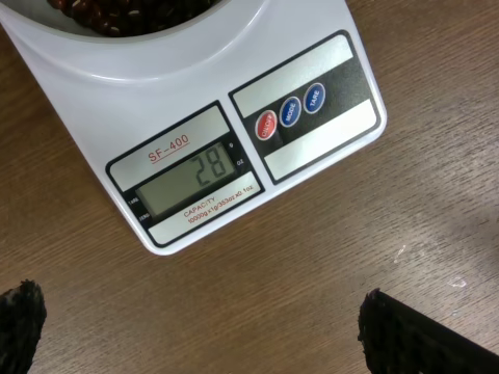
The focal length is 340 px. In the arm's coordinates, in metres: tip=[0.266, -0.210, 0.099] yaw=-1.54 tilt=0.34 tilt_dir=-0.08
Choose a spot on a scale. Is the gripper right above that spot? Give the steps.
Scale: at (215, 107)
Going straight down, the gripper lands at: (200, 228)
Offset right in the picture ~ 0.007 m
Offset up in the picture ~ 0.066 m
Picture right, in the arm's axes = (cos(yaw), sin(yaw)) = (cos(-1.54), sin(-1.54)) = (0.031, -1.000)
Picture up, in the arm's axes = (-sin(yaw), cos(yaw)) = (1.000, 0.031)
Move = offset right * picture right + offset up * picture up = 0.007 * (0.031, -1.000) + 0.066 * (1.000, 0.031) = (0.066, -0.005) m
New position = tip + move = (0.266, -0.210) + (0.066, -0.005) = (0.332, -0.215) m
Distance to move = sqrt(0.066**2 + (-0.005)**2) = 0.066 m
Lined up (within 0.02 m)? 0.066 >= 0.02, so no
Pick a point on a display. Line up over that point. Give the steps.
Display: at (206, 167)
Going straight down, the gripper lands at: (200, 228)
Offset right in the picture ~ 0.003 m
Offset up in the picture ~ 0.035 m
Picture right, in the arm's axes = (cos(yaw), sin(yaw)) = (cos(-1.54), sin(-1.54)) = (0.031, -1.000)
Picture up, in the arm's axes = (-sin(yaw), cos(yaw)) = (1.000, 0.031)
Move = offset right * picture right + offset up * picture up = 0.003 * (0.031, -1.000) + 0.035 * (1.000, 0.031) = (0.035, -0.002) m
New position = tip + move = (0.266, -0.210) + (0.035, -0.002) = (0.301, -0.212) m
Distance to move = sqrt(0.035**2 + (-0.002)**2) = 0.035 m
Lined up before the move (within 0.02 m)? 0.035 >= 0.02, so no
